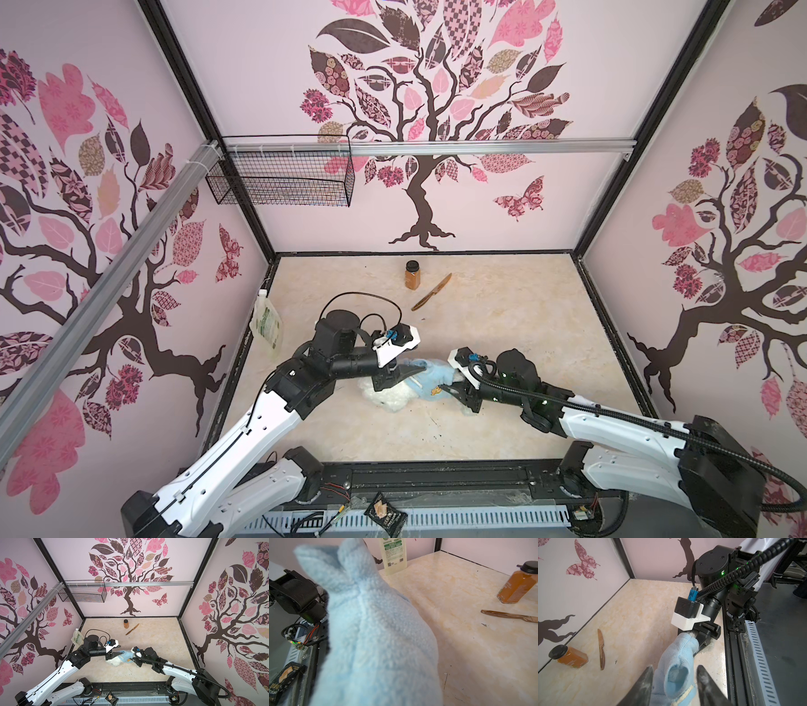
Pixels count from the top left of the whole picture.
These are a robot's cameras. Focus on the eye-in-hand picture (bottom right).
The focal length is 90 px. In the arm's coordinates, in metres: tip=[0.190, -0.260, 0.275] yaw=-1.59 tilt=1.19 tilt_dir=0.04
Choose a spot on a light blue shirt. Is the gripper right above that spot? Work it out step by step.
Light blue shirt: pixel (677, 652)
Where the gripper would land: (685, 695)
Gap right in the image: about 0.001 m
Gap up in the image: about 0.036 m
Image right, in the arm's axes = (cos(yaw), sin(yaw)) = (cos(-1.59), sin(-1.59)) = (-0.019, -1.000)
Image up, in the arm's axes = (-sin(yaw), cos(yaw)) = (1.000, -0.019)
Move = gap right * image right + gap up * image up = 0.001 * (-0.019, -1.000) + 0.036 * (1.000, -0.019) = (0.036, -0.002) m
New position = tip + move = (0.190, -0.260) + (0.036, -0.002) = (0.226, -0.262) m
Length of the move = sqrt(0.036^2 + (-0.002)^2) = 0.036 m
Lined up (within 0.02 m)? 0.036 >= 0.02, so no
